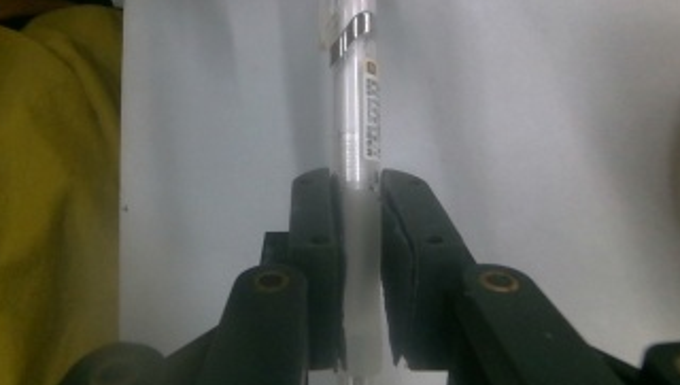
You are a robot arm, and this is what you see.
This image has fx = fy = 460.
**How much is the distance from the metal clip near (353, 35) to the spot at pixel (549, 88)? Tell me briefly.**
roughly 10.5 cm

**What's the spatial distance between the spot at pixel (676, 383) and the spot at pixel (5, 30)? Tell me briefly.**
Best guess: 35.8 cm.

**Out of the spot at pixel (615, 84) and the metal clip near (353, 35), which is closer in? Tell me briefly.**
It's the metal clip near (353, 35).

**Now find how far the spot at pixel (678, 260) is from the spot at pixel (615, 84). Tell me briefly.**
Close to 6.2 cm.

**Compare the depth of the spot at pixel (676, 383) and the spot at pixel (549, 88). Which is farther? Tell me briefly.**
The more distant is the spot at pixel (549, 88).

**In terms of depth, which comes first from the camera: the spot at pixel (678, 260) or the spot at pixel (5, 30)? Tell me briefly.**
The spot at pixel (678, 260) is nearer.

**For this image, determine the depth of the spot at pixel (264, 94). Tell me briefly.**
It's 16.9 cm away.

